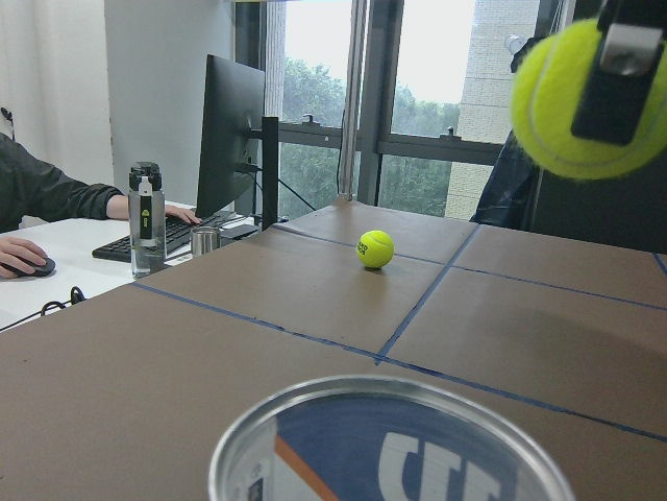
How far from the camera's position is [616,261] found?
1.045 meters

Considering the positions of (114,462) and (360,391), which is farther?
(360,391)

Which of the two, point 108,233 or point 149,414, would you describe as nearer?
point 149,414

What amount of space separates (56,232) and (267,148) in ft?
2.001

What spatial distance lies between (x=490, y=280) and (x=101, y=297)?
632 mm

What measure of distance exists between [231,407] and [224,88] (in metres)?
0.740

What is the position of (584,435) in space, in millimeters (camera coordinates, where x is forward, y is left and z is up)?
(460, -238, -174)

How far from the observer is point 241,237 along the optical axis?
1303mm

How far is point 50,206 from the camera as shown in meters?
1.369

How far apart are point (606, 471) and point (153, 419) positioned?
39.9cm

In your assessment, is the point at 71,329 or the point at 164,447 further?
the point at 71,329

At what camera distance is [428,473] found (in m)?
0.398

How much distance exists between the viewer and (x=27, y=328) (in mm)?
576

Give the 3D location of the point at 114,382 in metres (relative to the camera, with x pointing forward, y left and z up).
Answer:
(0.485, 0.220, -0.129)

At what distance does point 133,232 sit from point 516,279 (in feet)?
2.450

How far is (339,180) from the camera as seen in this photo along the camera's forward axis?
139.0 centimetres

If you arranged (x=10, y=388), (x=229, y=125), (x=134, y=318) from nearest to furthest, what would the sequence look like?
(x=10, y=388) < (x=134, y=318) < (x=229, y=125)

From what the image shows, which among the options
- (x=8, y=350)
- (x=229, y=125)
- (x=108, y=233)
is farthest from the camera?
(x=108, y=233)

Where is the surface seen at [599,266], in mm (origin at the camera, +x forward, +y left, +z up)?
(994, -545, -27)

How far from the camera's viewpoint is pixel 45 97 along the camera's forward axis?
89.04 inches

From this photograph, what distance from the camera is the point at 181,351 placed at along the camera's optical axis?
55.4 cm

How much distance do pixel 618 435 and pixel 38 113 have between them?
8.546 ft

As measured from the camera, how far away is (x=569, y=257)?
104.5 centimetres
